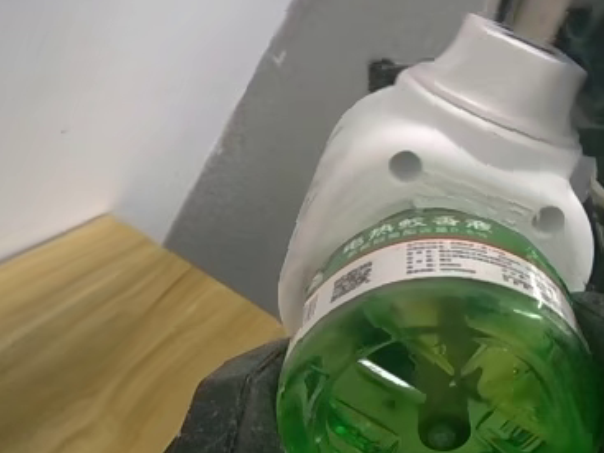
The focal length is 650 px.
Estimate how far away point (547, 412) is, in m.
0.083
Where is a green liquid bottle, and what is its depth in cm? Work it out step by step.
Location: (441, 384)
Endpoints: (284, 441), (574, 324)
Size in the image = sqrt((574 - 284)^2 + (441 - 324)^2) = 313 px
Actual size: about 4.1 cm
Depth = focal length * actual size / size in the image = 650 * 4.1 / 313 = 8.5 cm
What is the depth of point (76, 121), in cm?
39.5
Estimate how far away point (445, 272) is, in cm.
8.1
